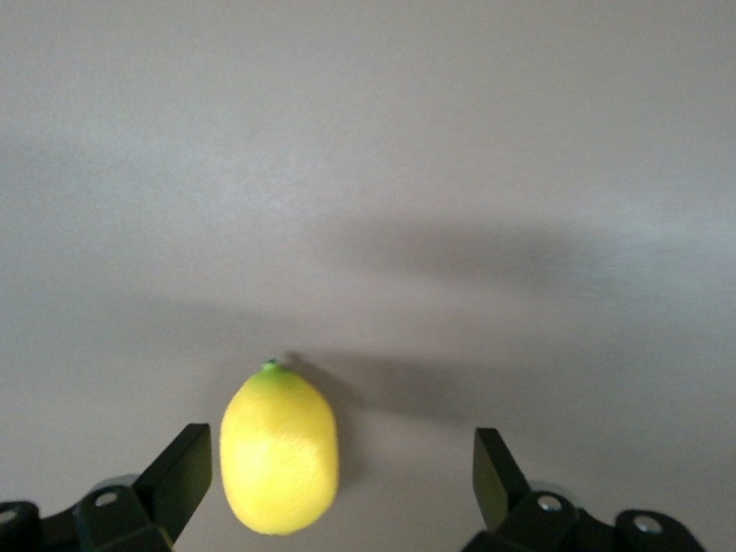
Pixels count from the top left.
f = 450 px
What's the camera's distance to the surface at (x=574, y=269)? Roughly is fine.
Answer: 0.25 m
dist the lemon located at (x=278, y=452) to the surface at (x=274, y=120)? Roughly is fine.
Answer: 0.18 m
